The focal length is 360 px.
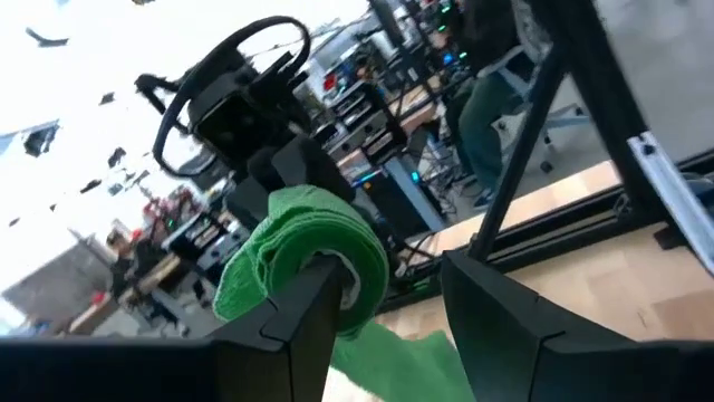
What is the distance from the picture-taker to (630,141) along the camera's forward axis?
0.344 m

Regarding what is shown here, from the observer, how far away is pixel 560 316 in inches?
2.55

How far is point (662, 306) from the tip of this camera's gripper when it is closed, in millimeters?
356

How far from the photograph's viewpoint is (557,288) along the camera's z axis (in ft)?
1.390

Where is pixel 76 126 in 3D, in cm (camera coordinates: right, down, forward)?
(-282.3, -76.7, 356.7)

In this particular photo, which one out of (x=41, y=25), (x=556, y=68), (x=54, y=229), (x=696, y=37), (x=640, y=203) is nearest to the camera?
(x=556, y=68)

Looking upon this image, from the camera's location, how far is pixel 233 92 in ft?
0.756

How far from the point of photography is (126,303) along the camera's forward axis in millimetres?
3229

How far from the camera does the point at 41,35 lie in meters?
3.150

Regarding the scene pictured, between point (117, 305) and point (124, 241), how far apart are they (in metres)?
0.623

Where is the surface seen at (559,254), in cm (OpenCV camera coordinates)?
(25.7, 6.5, 46.1)

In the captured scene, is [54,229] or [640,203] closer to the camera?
[640,203]

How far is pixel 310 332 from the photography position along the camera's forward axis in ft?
0.221

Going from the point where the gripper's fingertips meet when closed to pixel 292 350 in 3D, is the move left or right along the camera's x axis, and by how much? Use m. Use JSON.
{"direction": "left", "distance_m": 0.021}

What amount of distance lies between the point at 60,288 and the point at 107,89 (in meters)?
1.951

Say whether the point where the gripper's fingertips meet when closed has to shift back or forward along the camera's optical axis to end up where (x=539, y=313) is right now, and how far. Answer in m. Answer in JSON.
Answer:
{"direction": "back", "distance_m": 0.043}

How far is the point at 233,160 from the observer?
0.247 metres

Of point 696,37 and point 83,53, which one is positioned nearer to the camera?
point 696,37

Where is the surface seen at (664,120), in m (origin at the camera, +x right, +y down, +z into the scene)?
(1.549, -0.425, 1.815)

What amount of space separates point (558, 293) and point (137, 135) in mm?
4277

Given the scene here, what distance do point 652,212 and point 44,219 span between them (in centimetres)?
463.2

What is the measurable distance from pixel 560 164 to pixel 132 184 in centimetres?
384.5

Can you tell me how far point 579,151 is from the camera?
2013mm

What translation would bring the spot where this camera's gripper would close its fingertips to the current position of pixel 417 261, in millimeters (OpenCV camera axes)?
(86, 77, 488)

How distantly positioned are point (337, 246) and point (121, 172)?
14.340ft

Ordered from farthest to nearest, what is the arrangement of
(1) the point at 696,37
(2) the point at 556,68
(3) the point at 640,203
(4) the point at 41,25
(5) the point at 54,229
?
(5) the point at 54,229, (4) the point at 41,25, (1) the point at 696,37, (3) the point at 640,203, (2) the point at 556,68
